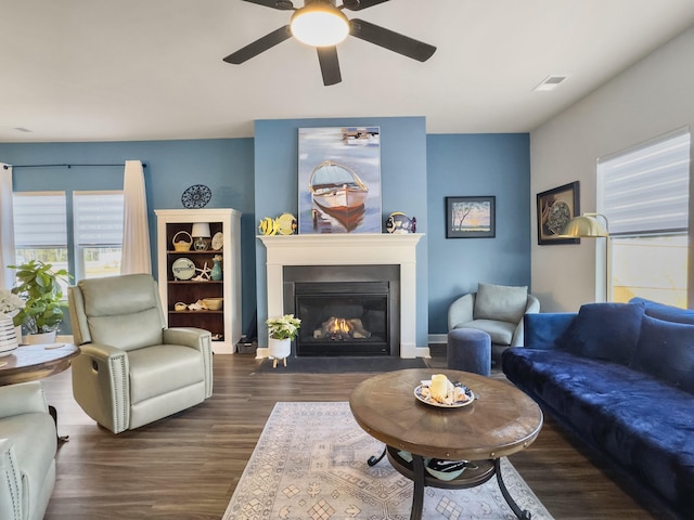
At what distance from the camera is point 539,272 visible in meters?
4.27

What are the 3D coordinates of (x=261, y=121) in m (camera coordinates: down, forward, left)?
(-1.61, 3.94, 0.99)

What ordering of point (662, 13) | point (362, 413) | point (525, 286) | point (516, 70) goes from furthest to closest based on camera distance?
1. point (525, 286)
2. point (516, 70)
3. point (662, 13)
4. point (362, 413)

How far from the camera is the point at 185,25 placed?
7.36ft

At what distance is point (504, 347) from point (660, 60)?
2.64 meters

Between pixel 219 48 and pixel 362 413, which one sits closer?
pixel 362 413

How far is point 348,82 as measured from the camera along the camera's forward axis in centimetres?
306

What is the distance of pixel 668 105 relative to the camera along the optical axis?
246 cm

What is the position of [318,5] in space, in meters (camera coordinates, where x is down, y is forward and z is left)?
(-1.12, 1.49, 0.13)

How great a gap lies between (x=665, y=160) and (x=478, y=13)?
5.96ft

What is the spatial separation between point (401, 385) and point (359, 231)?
2.24m

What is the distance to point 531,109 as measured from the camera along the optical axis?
3.70 metres

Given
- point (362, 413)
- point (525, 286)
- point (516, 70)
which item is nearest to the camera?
point (362, 413)

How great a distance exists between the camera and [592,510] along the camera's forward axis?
63.7 inches

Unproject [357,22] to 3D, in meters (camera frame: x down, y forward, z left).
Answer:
(-1.17, 1.67, -0.05)

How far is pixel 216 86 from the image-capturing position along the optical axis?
309 cm

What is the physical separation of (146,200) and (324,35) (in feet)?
12.9

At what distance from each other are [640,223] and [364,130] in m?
2.73

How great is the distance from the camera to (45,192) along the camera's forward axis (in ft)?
15.0

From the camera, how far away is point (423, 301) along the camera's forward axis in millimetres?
3951

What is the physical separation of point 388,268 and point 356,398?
91.0 inches

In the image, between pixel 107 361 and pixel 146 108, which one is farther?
pixel 146 108
